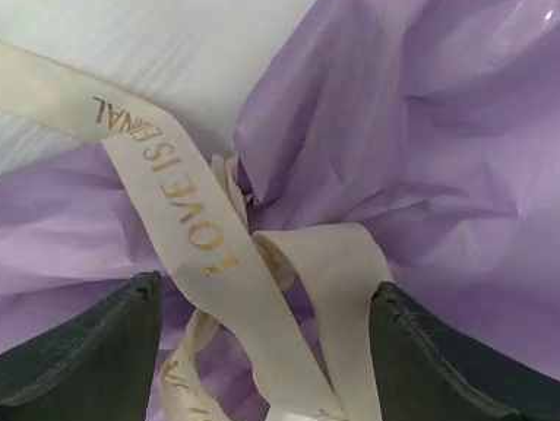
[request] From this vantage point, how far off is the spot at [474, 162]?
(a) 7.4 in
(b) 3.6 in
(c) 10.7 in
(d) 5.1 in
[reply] a
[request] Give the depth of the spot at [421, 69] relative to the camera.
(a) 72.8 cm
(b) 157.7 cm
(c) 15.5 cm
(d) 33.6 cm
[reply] c
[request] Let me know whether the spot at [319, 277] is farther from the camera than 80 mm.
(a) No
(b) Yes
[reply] b
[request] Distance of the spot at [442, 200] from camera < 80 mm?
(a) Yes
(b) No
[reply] b
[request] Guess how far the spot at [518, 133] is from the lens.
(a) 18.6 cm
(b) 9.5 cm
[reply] a
